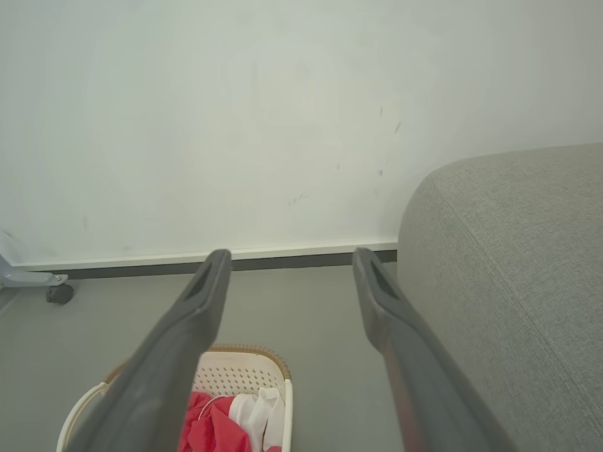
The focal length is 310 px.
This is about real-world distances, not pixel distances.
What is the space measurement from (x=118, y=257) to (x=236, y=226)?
0.367 metres

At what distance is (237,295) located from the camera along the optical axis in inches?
29.37

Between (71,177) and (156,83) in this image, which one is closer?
(156,83)

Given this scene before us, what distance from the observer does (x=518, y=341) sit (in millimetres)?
238

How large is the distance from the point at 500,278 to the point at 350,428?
1.136ft

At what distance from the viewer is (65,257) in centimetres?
86.3

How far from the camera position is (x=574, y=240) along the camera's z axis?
271 mm

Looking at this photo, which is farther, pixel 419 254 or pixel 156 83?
pixel 156 83

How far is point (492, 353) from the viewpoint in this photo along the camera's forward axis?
0.848ft

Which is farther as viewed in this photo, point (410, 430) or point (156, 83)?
point (156, 83)

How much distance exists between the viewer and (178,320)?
0.254ft

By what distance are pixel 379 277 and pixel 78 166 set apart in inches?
32.61

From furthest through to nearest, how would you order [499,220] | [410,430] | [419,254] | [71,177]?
[71,177] > [419,254] > [499,220] > [410,430]

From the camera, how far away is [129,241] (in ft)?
2.658

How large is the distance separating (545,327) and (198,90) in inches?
24.81

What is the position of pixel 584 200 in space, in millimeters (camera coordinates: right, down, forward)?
(293, -27, 311)

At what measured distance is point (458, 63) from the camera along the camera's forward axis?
0.535 metres

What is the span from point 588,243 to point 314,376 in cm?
44.8

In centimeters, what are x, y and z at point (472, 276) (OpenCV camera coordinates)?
(17.8, 5.2, 31.4)

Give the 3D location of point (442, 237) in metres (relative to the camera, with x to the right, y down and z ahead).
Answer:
(0.178, 0.014, 0.386)

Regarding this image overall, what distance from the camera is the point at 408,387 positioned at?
0.062 meters

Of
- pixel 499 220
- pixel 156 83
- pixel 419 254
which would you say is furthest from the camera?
pixel 156 83

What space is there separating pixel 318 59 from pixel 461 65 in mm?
243
